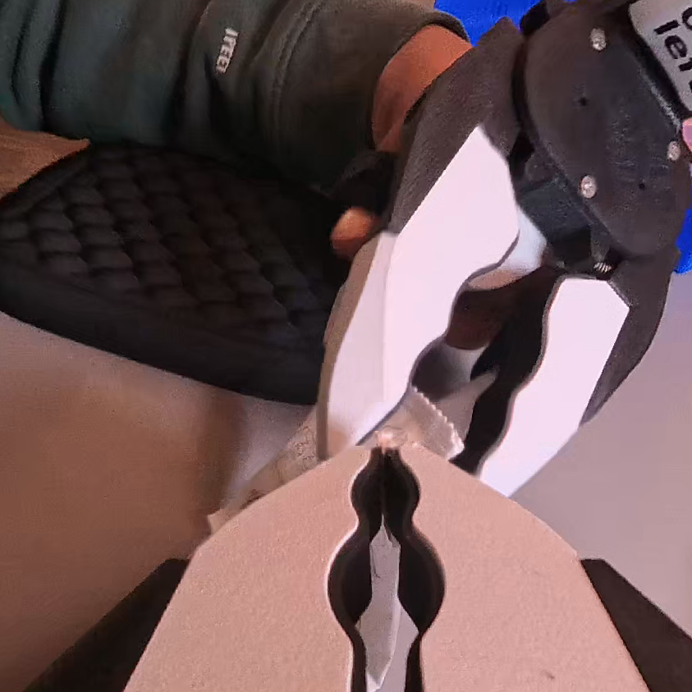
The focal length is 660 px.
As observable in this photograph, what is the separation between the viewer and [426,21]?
28.6 centimetres

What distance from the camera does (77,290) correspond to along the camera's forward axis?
0.265 m

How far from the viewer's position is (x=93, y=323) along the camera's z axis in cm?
26.3

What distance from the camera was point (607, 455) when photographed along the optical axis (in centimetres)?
24.9

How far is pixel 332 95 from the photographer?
29.6cm

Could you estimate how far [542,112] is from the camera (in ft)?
0.622

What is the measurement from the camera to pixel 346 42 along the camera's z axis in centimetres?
29.3
